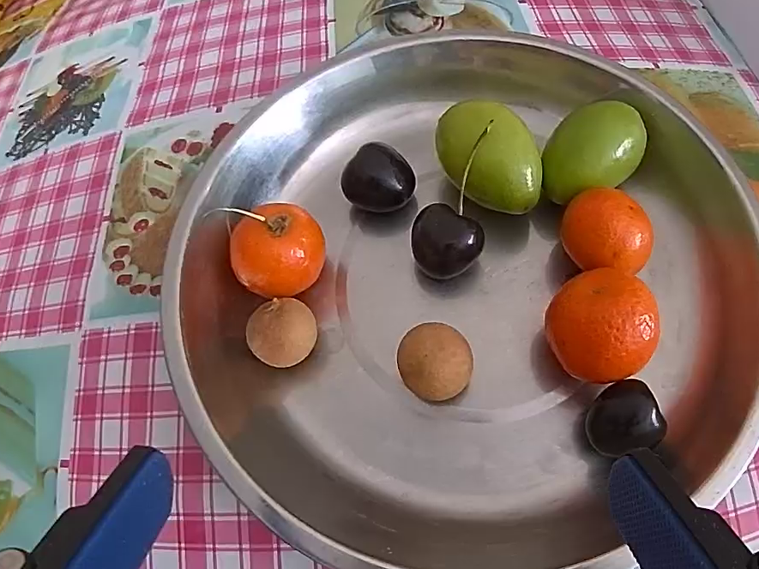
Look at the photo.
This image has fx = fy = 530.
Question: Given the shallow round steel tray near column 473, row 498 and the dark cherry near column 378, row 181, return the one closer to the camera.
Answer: Pretty sure it's the shallow round steel tray.

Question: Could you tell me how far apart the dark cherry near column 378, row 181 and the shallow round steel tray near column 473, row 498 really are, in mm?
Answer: Approximately 128mm.

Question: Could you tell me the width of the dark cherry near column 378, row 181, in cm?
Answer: Something like 2.9cm.

